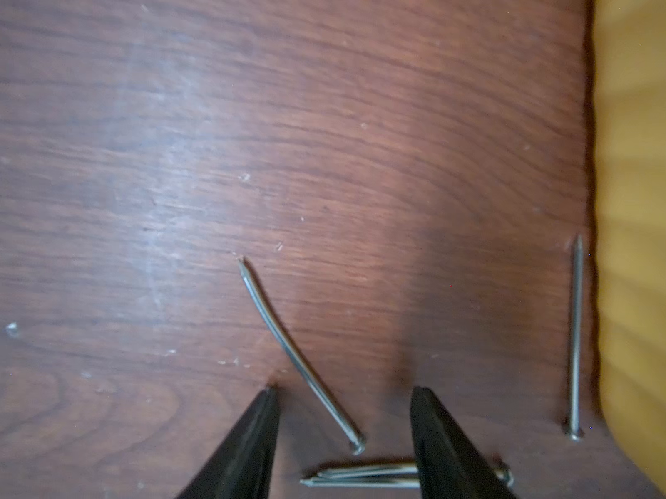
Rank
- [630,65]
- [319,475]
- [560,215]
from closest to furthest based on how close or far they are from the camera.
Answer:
[630,65] < [560,215] < [319,475]

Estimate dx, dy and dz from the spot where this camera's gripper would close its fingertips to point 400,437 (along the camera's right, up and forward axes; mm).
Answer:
(21, -17, 9)

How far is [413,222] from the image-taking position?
8.5cm

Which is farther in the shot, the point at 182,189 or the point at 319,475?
the point at 319,475

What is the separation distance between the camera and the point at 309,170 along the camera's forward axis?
0.08 m

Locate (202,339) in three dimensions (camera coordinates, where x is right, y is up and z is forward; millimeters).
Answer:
(-41, -27, 91)

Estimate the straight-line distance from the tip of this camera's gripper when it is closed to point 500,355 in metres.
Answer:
0.06

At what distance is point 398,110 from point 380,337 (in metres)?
0.07

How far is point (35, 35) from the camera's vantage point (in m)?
0.07

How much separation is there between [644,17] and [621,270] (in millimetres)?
59

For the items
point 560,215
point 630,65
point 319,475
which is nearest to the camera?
point 630,65

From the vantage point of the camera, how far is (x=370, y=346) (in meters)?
0.10

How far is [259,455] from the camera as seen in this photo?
7.6 cm

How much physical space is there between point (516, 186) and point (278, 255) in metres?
0.08

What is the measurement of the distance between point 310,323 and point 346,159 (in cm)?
4.9

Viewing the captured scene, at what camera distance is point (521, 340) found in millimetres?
97

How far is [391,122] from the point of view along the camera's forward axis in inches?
3.04

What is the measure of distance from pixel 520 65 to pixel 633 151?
0.04m

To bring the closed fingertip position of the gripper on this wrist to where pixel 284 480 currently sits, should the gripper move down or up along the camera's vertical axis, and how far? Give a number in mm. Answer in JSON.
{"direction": "down", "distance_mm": 32}

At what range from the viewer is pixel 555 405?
0.347 feet

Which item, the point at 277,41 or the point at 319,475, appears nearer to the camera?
the point at 277,41

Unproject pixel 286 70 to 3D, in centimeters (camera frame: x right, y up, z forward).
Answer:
(-1.2, 4.4, 7.3)

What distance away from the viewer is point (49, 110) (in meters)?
0.07

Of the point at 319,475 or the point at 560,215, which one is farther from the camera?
the point at 319,475

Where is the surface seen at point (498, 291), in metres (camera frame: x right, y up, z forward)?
(0.056, -0.013, 0.092)

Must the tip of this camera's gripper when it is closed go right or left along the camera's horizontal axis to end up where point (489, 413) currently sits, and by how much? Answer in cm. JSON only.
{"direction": "right", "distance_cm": 5.5}

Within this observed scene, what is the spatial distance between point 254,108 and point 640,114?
0.10 metres
